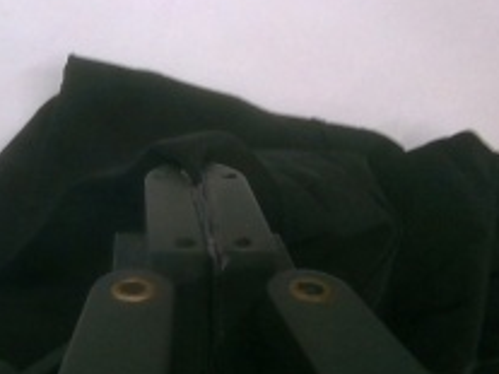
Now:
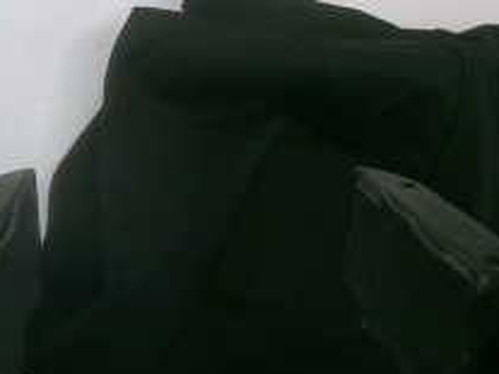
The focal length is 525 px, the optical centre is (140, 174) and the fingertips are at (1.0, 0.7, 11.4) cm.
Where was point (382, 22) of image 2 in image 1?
[255, 109]
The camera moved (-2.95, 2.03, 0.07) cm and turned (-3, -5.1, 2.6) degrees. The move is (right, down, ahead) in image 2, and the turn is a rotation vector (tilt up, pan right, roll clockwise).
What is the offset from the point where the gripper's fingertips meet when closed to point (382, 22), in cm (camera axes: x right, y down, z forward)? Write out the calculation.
In image 1: (255, 109)
Lens distortion: small
Corrected for the turn = (255, 109) rotated by (3, 5.1, -2.6) degrees = (302, 73)
Disparity in x = 302 - 382 = -80 px
Pixels from centre = 302 - 140 = 162 px
Depth = (focal length * move right - pixels from centre * move ahead) / disparity = (525 * (-2.95) - 162 * 0.07) / (-80) = (-1548.75 - 11.34) / (-80) = -1560.09 / (-80) = 19.5 cm
Right of the camera = (x - centre x) * depth / focal length = (382 - 140) * 19.5 / 525 = 9.0 cm
Down from the camera = (y - centre y) * depth / focal length = (22 - 174) * 19.5 / 525 = -5.6 cm
Offset = (right, down, depth) - fingertips = (9.0, -5.6, 19.5) - (1.0, 0.7, 11.4) = (8.0, -6.3, 8.1) cm
Between the fingers? no
